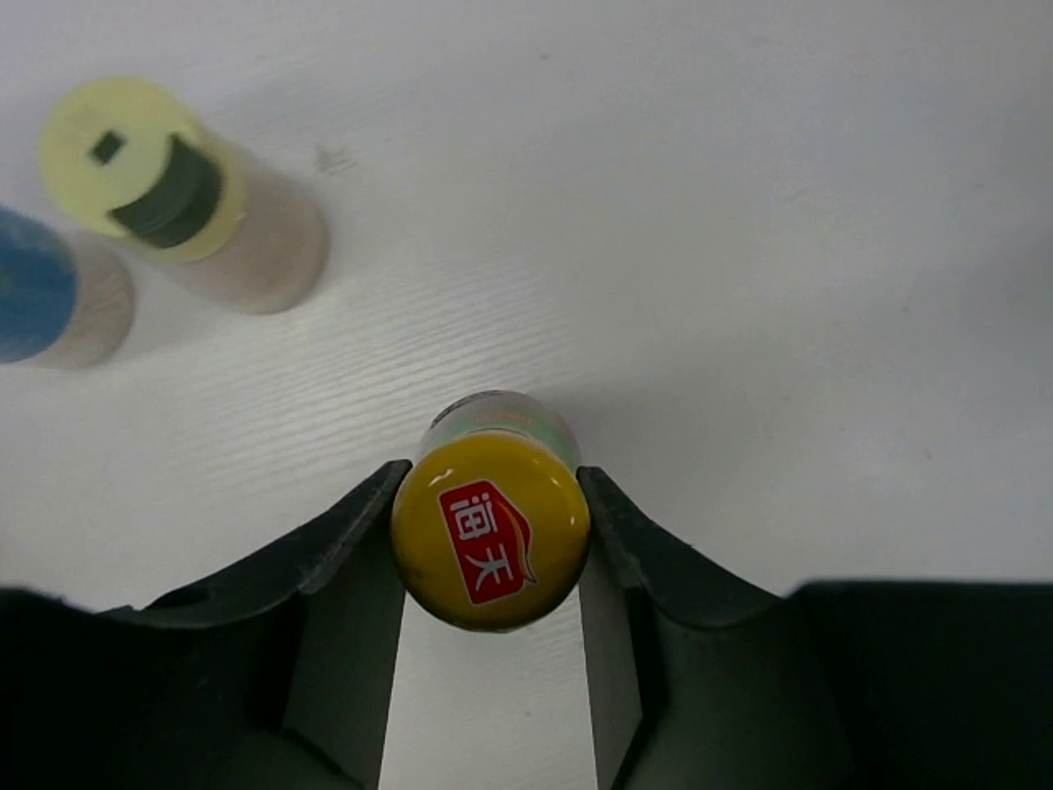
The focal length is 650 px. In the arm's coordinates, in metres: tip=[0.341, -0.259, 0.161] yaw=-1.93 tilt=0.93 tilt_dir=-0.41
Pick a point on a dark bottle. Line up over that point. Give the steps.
Dark bottle: at (491, 532)
Spot straight below the gripper: (494, 479)
Error right in the image ≈ -0.002 m
Error up in the image ≈ -0.005 m
Image right, in the arm's axes = (cos(yaw), sin(yaw)) = (cos(-1.93), sin(-1.93)) = (-0.352, -0.936)
Image up, in the arm's axes = (-sin(yaw), cos(yaw)) = (0.936, -0.352)
Move = error right · image right + error up · image up = -0.002 · (-0.352, -0.936) + (-0.005) · (0.936, -0.352) = (-0.004, 0.004) m
Target = tip + move = (0.341, -0.259) + (-0.004, 0.004) = (0.337, -0.255) m
Length of the move = √((-0.004)² + 0.004²) = 0.006 m
Lined up to begin with (within 0.02 m)? 0.006 < 0.02, so yes
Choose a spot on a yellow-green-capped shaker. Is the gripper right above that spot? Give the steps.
Yellow-green-capped shaker: at (162, 176)
Spot straight below the gripper: (494, 479)
Error right in the image ≈ -0.094 m
Error up in the image ≈ 0.083 m
Image right, in the arm's axes = (cos(yaw), sin(yaw)) = (cos(-1.93), sin(-1.93)) = (-0.352, -0.936)
Image up, in the arm's axes = (-sin(yaw), cos(yaw)) = (0.936, -0.352)
Move = error right · image right + error up · image up = -0.094 · (-0.352, -0.936) + 0.083 · (0.936, -0.352) = (0.111, 0.059) m
Target = tip + move = (0.341, -0.259) + (0.111, 0.059) = (0.452, -0.200) m
Length of the move = √(0.111² + 0.059²) = 0.126 m
Lined up (within 0.02 m)? 0.126 ≥ 0.02, so no
